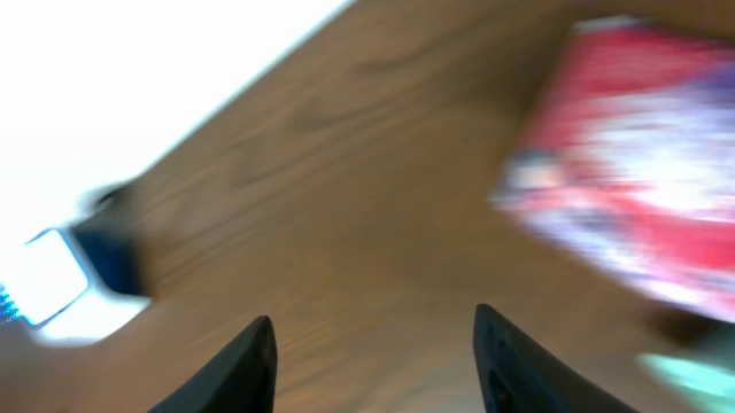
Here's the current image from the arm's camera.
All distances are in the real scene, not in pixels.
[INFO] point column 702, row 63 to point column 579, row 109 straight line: 53 mm
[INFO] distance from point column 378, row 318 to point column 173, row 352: 249 mm
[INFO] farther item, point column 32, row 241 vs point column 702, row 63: point column 32, row 241
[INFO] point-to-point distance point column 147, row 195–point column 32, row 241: 117 mm
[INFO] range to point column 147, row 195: 455 mm
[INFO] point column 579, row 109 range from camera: 194 mm
